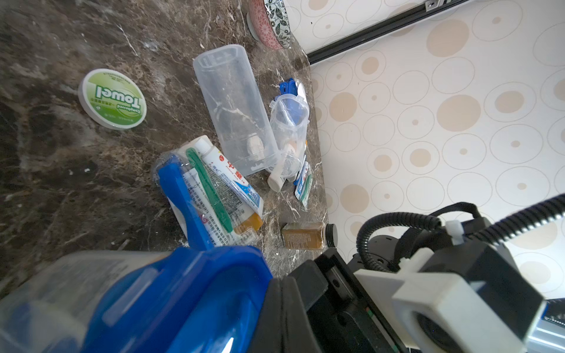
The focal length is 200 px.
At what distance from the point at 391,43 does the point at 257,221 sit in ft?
2.601

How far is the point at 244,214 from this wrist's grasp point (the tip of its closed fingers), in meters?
0.136

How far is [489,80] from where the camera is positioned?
23.13 inches

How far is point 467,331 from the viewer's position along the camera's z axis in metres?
0.069

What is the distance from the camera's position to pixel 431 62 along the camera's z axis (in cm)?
64.6

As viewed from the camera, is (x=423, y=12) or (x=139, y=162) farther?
(x=423, y=12)

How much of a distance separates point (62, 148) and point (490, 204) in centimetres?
91.6

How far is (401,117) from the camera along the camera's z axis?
689 mm

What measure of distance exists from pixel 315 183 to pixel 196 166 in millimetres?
499

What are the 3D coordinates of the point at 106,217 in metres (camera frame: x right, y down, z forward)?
(-0.141, 0.031, 0.160)

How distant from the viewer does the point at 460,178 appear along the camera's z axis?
62.1 centimetres

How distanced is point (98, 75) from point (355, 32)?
32.06 inches

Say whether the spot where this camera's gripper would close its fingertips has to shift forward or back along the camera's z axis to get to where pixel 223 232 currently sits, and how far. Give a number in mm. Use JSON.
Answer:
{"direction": "forward", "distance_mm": 107}

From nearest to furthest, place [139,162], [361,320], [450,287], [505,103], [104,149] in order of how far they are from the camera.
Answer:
[450,287] → [361,320] → [104,149] → [139,162] → [505,103]

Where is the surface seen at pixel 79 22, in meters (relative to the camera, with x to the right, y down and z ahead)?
(-0.162, -0.116, 0.159)

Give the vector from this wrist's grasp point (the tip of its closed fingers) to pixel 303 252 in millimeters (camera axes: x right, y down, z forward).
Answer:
(61, 131, 410)

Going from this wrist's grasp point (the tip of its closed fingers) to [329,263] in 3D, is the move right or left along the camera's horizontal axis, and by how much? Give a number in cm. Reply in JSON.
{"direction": "right", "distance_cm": 3.9}

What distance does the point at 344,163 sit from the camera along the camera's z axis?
2.548 feet

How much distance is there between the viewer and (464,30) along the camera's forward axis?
60.8 centimetres

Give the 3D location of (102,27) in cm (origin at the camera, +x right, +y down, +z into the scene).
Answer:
(-15.5, -12.2, 17.3)

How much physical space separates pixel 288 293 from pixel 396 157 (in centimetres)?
74.9

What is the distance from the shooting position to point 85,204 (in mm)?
150

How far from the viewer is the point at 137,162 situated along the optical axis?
0.186m

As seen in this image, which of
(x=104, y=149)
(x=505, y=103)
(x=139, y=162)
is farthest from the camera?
(x=505, y=103)

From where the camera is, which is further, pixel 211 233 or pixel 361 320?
pixel 211 233

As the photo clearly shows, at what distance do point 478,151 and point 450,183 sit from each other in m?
0.113

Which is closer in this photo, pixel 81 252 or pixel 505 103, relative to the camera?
pixel 81 252
